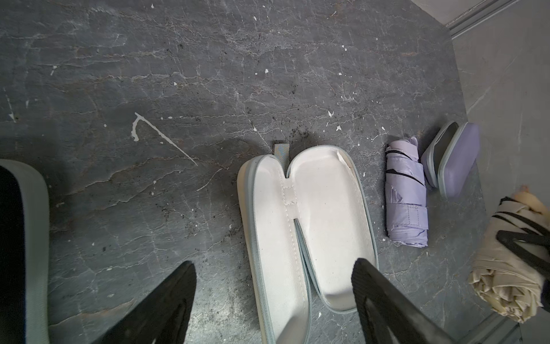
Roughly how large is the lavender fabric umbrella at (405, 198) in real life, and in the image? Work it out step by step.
Physical span ≈ 16.0 cm
Opposite edges: (403, 139), (408, 245)
Apparent span = √((408 − 403)² + (245 − 139)²) = 106 px
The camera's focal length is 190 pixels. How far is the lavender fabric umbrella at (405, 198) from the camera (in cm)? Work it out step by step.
Distance = focal length × physical span ÷ apparent span = 190 × 16.0 ÷ 106 = 28.7 cm
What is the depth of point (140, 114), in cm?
18.0
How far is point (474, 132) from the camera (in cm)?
39.7
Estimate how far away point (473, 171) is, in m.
0.502
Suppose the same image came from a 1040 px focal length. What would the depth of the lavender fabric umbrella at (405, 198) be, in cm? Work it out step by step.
Distance = focal length × physical span ÷ apparent span = 1040 × 16.0 ÷ 106 = 157.0 cm
